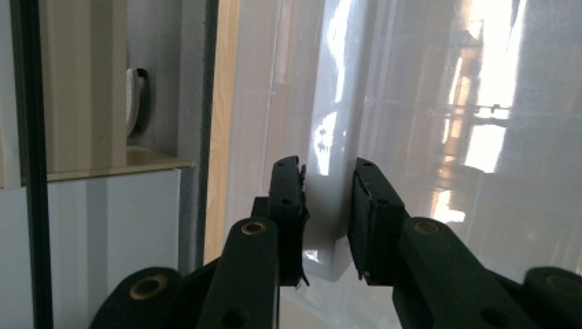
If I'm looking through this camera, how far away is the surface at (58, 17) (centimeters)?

103.5 centimeters.

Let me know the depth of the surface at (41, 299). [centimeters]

86.0 centimeters.

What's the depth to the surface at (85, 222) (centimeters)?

119.3 centimeters.

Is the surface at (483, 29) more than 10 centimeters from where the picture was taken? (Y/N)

Y.

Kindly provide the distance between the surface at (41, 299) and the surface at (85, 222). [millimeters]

383 millimeters.

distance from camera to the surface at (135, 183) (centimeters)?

132.2 centimeters.

